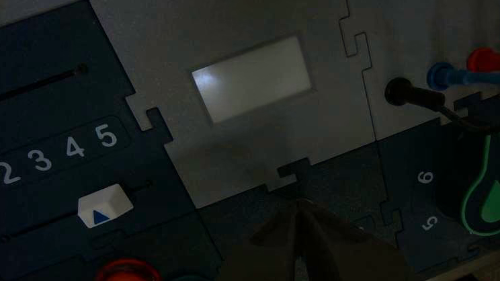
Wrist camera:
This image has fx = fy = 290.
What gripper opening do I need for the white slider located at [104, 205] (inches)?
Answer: 0.6 inches.
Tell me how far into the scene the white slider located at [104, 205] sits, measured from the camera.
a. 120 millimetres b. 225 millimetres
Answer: a. 120 millimetres
